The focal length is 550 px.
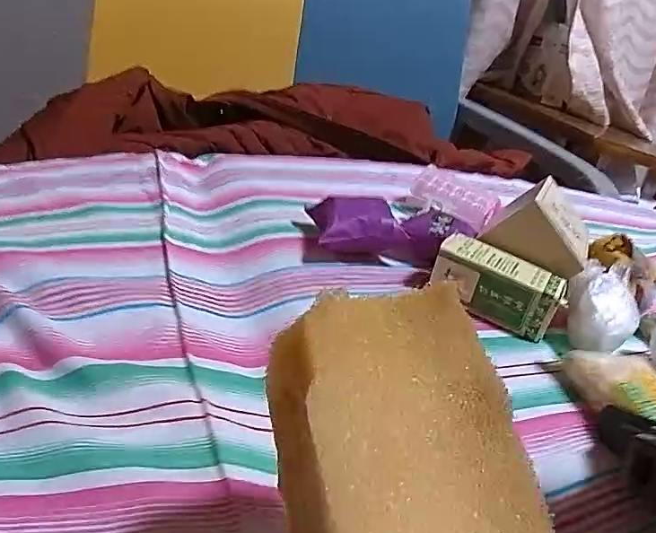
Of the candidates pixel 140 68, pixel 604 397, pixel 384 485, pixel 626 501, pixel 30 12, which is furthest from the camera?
pixel 30 12

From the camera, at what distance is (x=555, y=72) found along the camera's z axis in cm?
126.2

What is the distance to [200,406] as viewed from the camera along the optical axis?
199mm

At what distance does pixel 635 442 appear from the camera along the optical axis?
0.160 meters

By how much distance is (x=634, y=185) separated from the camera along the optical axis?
117.1cm

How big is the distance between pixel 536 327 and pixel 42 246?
284 mm

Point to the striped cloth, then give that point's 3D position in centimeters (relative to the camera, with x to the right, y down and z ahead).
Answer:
(66, 412), at (-9.9, 4.8, 18.5)

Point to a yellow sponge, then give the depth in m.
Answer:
(409,475), 0.089 m

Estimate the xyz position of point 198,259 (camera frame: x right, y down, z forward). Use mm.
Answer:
(-73, -6, 310)

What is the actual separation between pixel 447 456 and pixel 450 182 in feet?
1.131

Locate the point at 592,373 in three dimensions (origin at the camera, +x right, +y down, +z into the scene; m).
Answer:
(0.126, 0.047, 0.239)

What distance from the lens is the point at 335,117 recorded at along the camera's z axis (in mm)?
643

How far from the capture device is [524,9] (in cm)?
127.8

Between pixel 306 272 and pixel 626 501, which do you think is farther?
pixel 306 272

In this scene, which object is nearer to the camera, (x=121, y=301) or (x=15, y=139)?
(x=121, y=301)

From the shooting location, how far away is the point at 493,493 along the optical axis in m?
0.090

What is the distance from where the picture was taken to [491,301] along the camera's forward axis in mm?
288

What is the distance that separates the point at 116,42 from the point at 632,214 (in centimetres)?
84.3

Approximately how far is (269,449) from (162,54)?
87.9cm
